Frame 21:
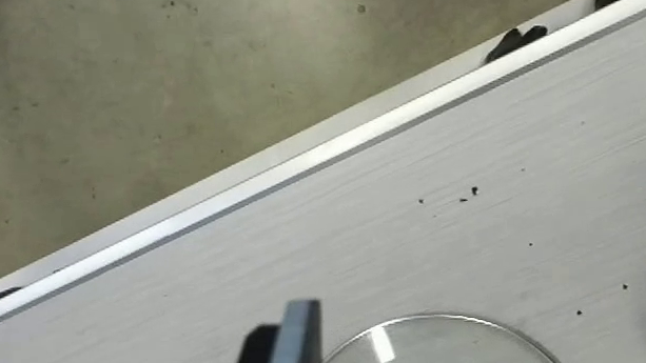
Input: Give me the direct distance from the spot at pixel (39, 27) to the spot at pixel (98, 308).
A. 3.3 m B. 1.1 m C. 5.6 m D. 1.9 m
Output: B
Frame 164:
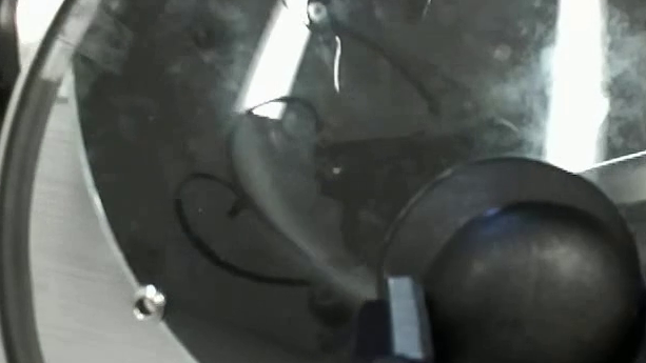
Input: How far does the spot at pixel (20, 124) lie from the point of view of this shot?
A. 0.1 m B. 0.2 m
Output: B
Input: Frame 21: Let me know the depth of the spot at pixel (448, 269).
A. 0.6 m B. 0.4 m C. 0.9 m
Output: A
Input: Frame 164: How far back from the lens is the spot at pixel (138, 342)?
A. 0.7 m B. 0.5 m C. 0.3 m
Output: C
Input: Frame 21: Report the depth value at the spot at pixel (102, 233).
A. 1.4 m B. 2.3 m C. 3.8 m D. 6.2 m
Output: A
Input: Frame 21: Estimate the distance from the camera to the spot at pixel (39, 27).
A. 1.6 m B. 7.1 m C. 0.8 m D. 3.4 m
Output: A
